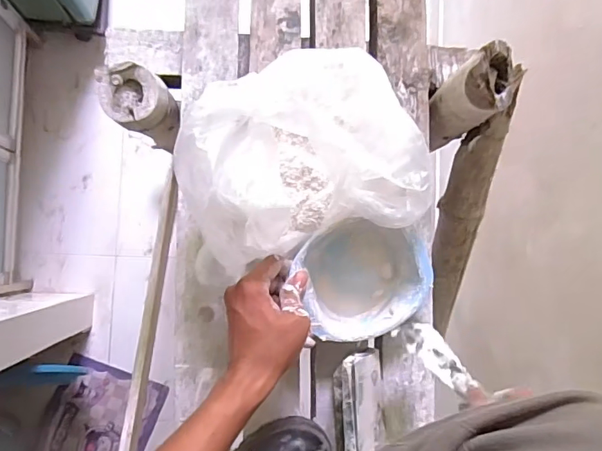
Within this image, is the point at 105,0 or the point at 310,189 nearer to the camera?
the point at 310,189

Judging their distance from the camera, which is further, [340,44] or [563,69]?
[563,69]

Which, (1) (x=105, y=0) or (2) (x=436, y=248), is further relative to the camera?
(1) (x=105, y=0)

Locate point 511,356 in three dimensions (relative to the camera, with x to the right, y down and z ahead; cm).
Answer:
(48.3, 30.2, 112.4)

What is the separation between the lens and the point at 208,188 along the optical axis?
1.321ft

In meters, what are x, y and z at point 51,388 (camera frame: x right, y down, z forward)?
(-0.745, 0.486, 1.461)

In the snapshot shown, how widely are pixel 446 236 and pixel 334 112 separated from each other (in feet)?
0.987

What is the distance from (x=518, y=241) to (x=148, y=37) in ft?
2.975

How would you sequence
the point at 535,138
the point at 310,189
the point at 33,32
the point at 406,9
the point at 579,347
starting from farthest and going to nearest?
the point at 33,32 → the point at 535,138 → the point at 579,347 → the point at 406,9 → the point at 310,189

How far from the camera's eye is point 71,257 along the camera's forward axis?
1510mm

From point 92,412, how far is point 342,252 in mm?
1288

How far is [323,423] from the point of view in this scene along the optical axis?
1.795 ft

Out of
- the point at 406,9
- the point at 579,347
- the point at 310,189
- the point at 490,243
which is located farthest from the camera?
the point at 490,243

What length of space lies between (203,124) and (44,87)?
129.1 centimetres

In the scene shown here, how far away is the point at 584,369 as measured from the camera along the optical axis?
91.1 cm

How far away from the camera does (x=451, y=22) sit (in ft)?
5.018

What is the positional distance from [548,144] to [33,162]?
4.613ft

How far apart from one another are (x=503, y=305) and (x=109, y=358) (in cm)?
116.2

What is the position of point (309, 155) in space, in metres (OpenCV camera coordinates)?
(0.009, -0.075, 0.529)

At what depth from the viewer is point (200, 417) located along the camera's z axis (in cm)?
41.1

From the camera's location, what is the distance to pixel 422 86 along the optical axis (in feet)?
1.898

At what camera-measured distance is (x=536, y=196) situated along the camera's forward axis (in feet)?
3.448

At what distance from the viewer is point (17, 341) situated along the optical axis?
37.81 inches
